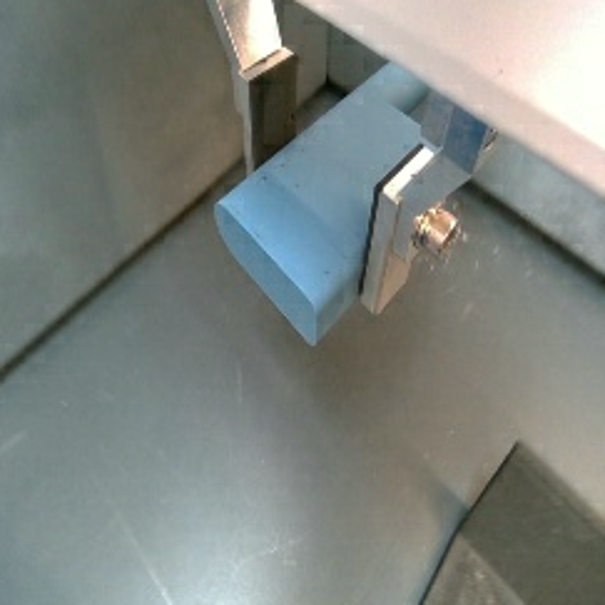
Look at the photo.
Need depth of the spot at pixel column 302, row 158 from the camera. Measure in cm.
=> 15.2cm
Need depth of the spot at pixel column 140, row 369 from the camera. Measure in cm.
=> 21.1cm
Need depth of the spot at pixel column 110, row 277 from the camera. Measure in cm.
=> 23.2cm
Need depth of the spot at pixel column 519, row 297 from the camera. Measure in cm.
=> 23.2cm
